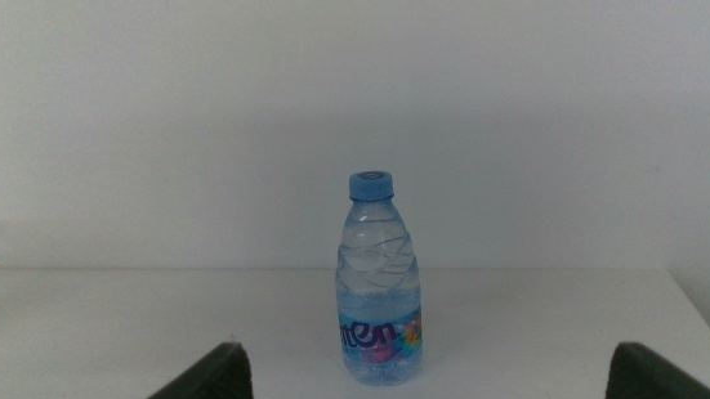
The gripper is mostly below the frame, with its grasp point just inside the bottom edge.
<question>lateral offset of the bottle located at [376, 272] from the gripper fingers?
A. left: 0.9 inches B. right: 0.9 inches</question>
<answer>A</answer>
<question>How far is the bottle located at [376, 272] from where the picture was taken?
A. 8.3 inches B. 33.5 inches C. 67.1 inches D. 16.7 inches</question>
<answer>D</answer>
